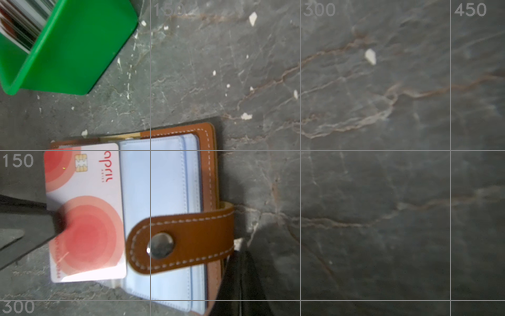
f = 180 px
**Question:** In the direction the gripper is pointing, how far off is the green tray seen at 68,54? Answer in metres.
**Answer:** 0.067 m

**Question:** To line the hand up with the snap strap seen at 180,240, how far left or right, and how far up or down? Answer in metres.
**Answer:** Left by 0.025 m, up by 0.024 m

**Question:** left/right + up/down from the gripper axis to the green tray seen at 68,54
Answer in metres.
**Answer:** Left by 0.107 m, up by 0.092 m

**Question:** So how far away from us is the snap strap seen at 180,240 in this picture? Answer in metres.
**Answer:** 0.075 m

